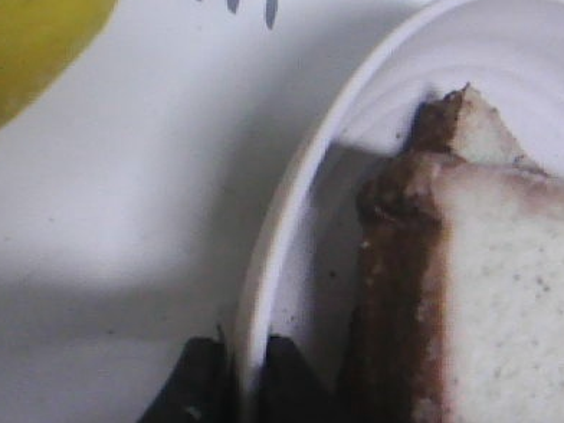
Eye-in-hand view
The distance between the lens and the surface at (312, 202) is 0.15 metres.
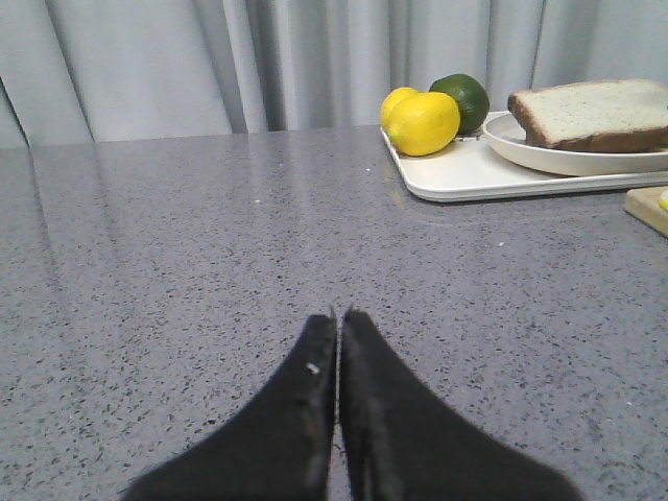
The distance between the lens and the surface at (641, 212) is 0.36 metres.
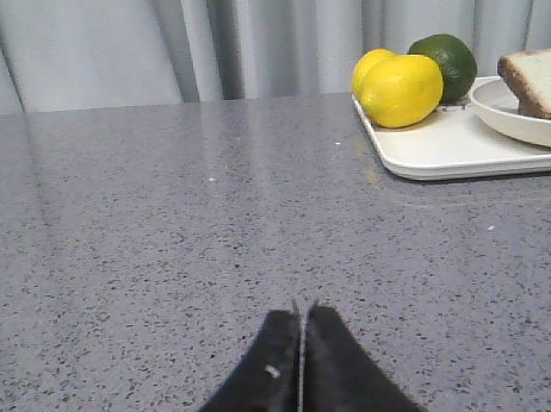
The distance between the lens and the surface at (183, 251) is 0.35 metres.
